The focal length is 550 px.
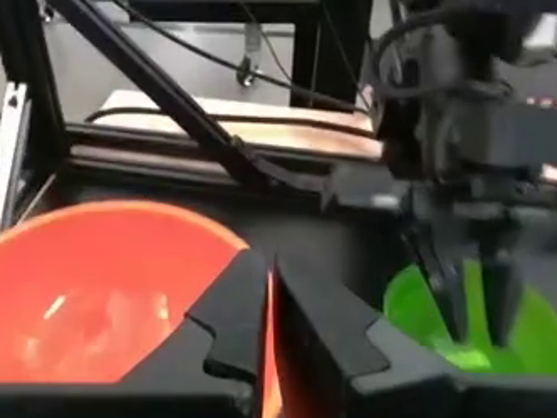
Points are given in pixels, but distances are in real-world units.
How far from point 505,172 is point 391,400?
28.5cm

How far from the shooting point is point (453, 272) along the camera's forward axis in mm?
340

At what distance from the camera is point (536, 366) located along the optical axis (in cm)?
37.6

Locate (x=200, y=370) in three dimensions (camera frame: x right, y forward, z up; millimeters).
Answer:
(-9, 60, -18)

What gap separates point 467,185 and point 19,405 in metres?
0.322

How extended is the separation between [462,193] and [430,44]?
9.3 centimetres

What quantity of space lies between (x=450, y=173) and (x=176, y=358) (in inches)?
11.52

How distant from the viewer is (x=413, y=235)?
1.123ft

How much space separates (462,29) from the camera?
1.048 feet

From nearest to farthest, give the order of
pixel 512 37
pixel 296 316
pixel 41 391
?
pixel 41 391, pixel 296 316, pixel 512 37

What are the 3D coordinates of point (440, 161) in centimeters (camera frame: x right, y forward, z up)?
(9.4, 33.4, 2.8)

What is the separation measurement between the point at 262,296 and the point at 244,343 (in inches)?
0.60

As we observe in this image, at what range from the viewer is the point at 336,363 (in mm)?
67

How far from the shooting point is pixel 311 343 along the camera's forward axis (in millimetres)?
76

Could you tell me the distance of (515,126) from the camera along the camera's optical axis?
0.307m

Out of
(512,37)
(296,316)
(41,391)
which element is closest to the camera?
(41,391)

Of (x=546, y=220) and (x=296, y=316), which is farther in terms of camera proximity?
(x=546, y=220)

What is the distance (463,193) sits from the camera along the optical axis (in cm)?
33.2

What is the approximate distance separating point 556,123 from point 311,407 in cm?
28.6

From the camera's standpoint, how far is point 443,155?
1.092 feet

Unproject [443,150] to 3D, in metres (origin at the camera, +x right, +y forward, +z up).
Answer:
(0.095, 0.333, 0.035)

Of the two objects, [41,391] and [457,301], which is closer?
[41,391]

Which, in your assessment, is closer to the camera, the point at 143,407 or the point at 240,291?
the point at 143,407
